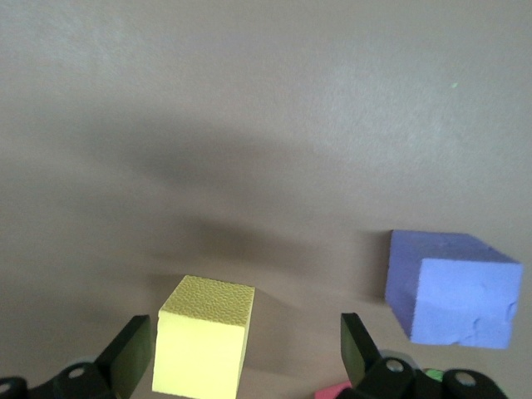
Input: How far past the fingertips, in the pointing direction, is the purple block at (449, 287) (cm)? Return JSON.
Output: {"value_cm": 3.0}
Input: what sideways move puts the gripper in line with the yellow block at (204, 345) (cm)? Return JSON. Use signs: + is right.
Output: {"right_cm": -3.1}
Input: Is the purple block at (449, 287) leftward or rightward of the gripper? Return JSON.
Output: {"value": "right"}
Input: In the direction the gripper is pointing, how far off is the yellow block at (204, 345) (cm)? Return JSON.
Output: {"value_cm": 4.2}
